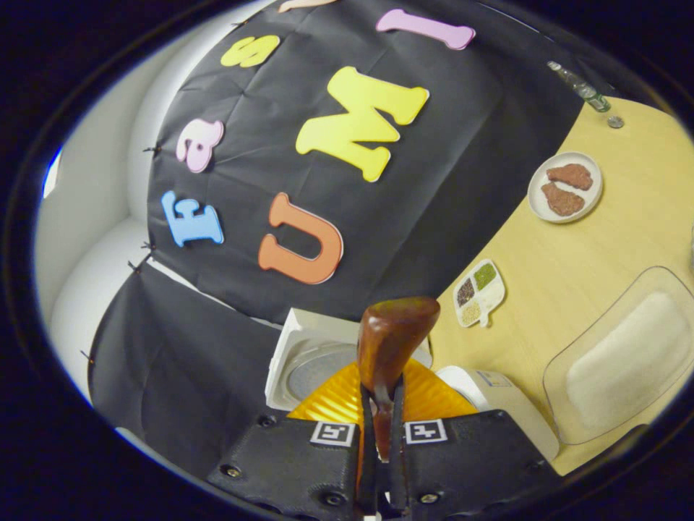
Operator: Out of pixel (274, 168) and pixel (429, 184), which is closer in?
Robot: pixel (429, 184)
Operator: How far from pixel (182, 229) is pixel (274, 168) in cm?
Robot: 58.9
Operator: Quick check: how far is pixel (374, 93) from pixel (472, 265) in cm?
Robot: 66.5
